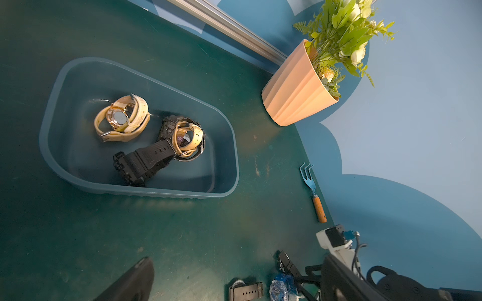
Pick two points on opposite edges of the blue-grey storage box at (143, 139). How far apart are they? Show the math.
Actual size ≈ 16.1 cm
Edge pixels: (125, 194), (162, 83)
Size in pixels = √((162 − 125)² + (194 − 83)²) = 117 px
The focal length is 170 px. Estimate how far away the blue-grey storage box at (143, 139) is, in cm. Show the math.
Distance from the camera = focal length × actual size / size in pixels = 170 × 16.1 / 117 = 23.4 cm
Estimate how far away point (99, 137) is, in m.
0.23
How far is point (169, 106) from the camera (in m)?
0.29
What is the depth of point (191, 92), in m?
0.37
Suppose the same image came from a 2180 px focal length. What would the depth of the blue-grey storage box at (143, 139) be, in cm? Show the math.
Distance from the camera = focal length × actual size / size in pixels = 2180 × 16.1 / 117 = 300.0 cm
